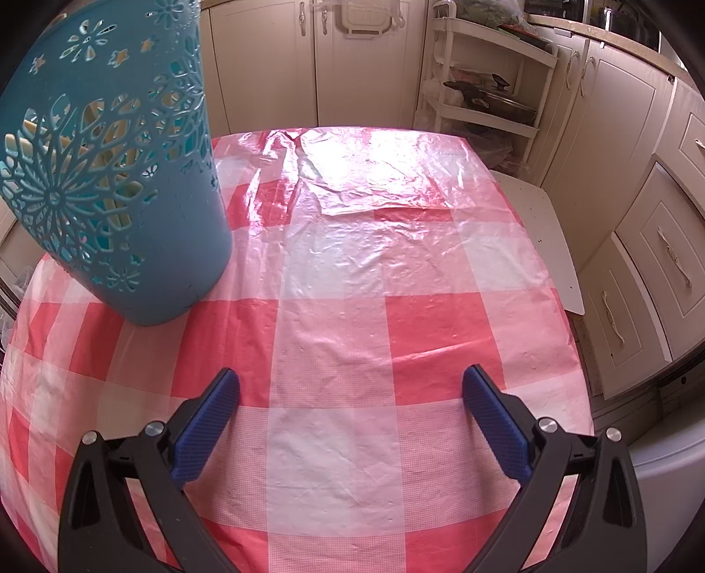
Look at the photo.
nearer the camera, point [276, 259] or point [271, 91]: Point [276, 259].
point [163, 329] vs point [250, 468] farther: Point [163, 329].
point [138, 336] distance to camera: 12 cm.
